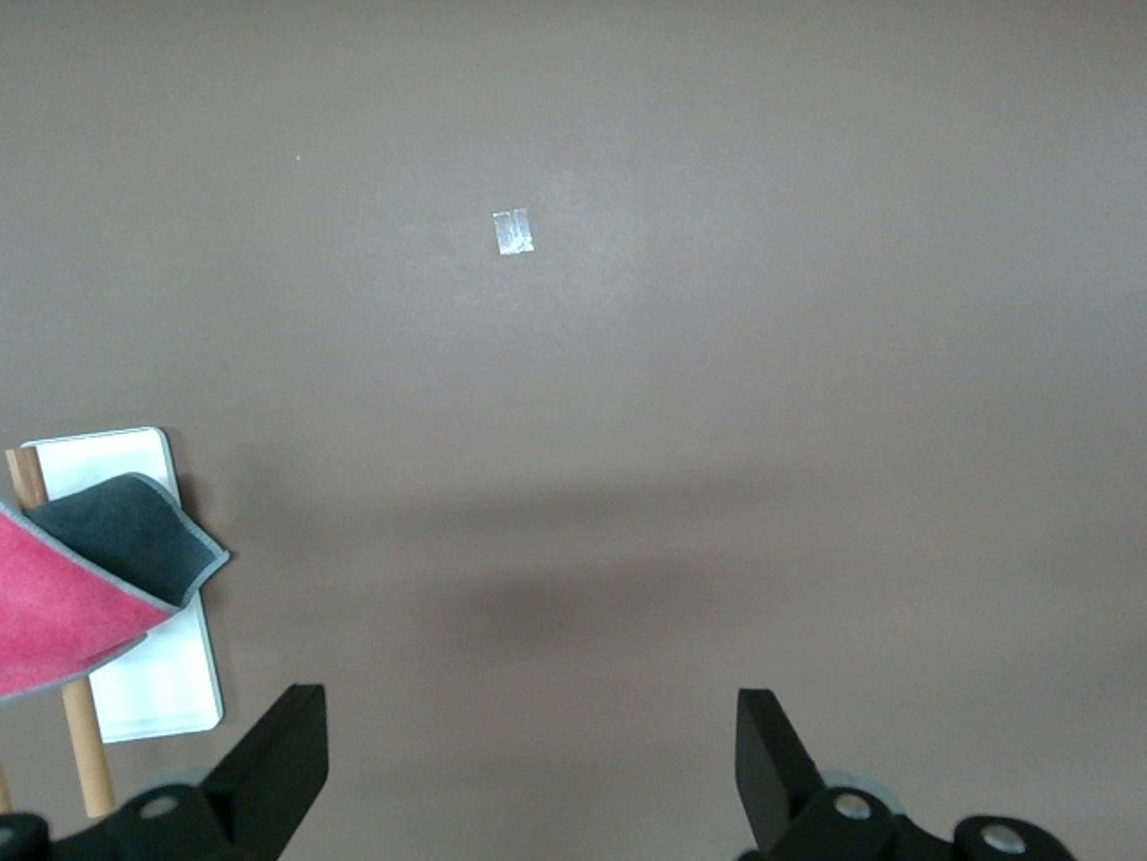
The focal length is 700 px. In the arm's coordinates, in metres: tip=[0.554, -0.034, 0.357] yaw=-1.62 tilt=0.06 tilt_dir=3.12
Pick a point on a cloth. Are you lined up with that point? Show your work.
Cloth: pixel (63, 619)
Spot straight below the gripper: (564, 446)
Error right in the picture ≈ -0.306 m
Error up in the picture ≈ -0.081 m
Picture right, in the arm's axes = (cos(yaw), sin(yaw)) = (cos(-1.62), sin(-1.62)) = (-0.049, -0.999)
Picture up, in the arm's axes = (-sin(yaw), cos(yaw)) = (0.999, -0.049)
Move = error right * picture right + error up * picture up = -0.306 * (-0.049, -0.999) + (-0.081) * (0.999, -0.049) = (-0.066, 0.310) m
New position = tip + move = (0.554, -0.034) + (-0.066, 0.310) = (0.488, 0.276) m
Distance to move = sqrt((-0.066)^2 + 0.310^2) = 0.317 m
Lined up (within 0.02 m)? 0.317 >= 0.02, so no
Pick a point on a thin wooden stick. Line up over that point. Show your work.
Thin wooden stick: pixel (88, 774)
Spot straight below the gripper: (564, 446)
Error right in the picture ≈ -0.309 m
Error up in the picture ≈ -0.188 m
Picture right, in the arm's axes = (cos(yaw), sin(yaw)) = (cos(-1.62), sin(-1.62)) = (-0.049, -0.999)
Picture up, in the arm's axes = (-sin(yaw), cos(yaw)) = (0.999, -0.049)
Move = error right * picture right + error up * picture up = -0.309 * (-0.049, -0.999) + (-0.188) * (0.999, -0.049) = (-0.173, 0.318) m
New position = tip + move = (0.554, -0.034) + (-0.173, 0.318) = (0.381, 0.284) m
Distance to move = sqrt((-0.173)^2 + 0.318^2) = 0.362 m
Lined up already (within 0.02 m)? 0.362 >= 0.02, so no
